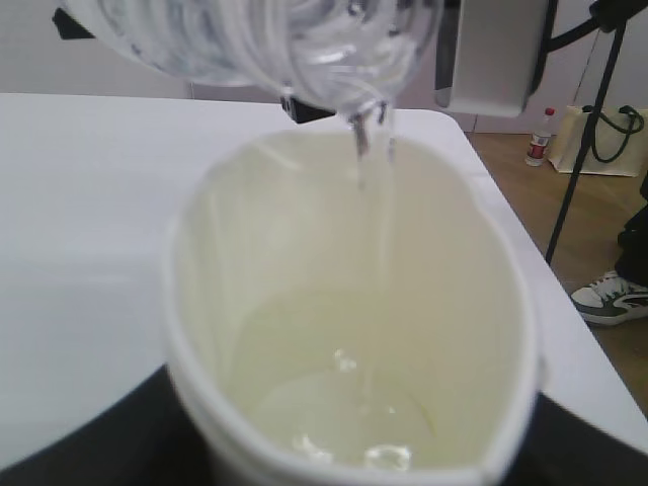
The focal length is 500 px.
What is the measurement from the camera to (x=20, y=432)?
20.0 centimetres

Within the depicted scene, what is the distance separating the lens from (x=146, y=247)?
30.1 centimetres

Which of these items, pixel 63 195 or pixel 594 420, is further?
pixel 63 195

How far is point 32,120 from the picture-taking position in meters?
0.437

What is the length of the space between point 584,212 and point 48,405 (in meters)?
1.672

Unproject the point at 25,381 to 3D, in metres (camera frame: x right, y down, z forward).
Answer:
(-0.130, 0.068, 0.220)

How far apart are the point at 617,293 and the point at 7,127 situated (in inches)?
47.40

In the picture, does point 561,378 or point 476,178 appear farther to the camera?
point 476,178

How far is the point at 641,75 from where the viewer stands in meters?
1.835

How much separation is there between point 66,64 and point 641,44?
1.846m

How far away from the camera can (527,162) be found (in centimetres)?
185.7

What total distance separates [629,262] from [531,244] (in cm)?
102.2

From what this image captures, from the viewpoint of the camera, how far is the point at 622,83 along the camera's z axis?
6.089 ft

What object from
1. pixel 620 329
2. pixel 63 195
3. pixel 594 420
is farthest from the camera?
pixel 620 329

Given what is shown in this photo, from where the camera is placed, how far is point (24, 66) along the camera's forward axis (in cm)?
77.1

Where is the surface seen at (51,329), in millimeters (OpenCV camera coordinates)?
(-133, 50, 244)

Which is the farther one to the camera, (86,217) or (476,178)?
(476,178)

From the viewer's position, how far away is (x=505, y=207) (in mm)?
368

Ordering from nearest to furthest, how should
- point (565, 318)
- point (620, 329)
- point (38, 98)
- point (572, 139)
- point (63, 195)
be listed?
point (565, 318) < point (63, 195) < point (38, 98) < point (620, 329) < point (572, 139)

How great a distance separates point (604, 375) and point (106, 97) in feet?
1.549

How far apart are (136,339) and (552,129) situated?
1.987 meters

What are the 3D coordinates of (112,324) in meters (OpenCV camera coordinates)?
(-0.105, 0.049, 0.249)

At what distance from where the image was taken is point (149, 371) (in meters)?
0.228
